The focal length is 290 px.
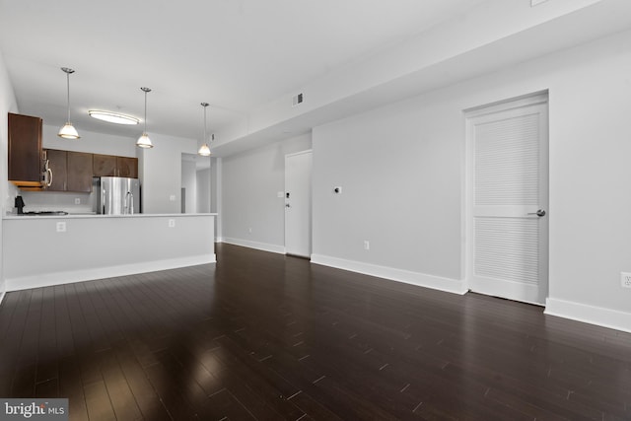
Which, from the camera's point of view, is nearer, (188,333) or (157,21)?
(188,333)

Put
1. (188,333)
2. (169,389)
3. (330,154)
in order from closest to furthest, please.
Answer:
(169,389)
(188,333)
(330,154)

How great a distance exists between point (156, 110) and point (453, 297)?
6004mm

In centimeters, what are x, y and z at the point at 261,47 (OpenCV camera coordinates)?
(-64, -195, 348)

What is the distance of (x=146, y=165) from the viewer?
7.12 metres

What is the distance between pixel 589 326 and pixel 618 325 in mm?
215

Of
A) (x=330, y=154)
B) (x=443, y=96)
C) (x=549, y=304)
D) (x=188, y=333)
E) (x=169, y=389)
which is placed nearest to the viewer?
(x=169, y=389)

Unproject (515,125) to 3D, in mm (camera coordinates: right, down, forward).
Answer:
(2263, -961, 3283)

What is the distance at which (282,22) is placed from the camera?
300cm

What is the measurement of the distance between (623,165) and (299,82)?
152 inches

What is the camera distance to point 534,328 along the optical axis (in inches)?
100

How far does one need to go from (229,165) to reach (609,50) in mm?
7663

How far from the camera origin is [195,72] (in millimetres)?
4098

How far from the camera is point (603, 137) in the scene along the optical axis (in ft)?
8.64

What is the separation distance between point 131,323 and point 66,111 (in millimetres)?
5166

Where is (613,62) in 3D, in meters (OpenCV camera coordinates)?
(2.67, -1.32, 2.59)

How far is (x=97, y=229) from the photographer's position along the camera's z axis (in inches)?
167

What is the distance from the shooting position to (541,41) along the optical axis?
8.79 feet

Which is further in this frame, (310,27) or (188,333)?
(310,27)

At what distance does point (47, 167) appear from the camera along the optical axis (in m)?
5.98

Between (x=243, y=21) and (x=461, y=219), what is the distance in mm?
3328

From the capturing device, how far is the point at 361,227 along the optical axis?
184 inches

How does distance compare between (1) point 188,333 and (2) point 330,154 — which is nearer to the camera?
(1) point 188,333
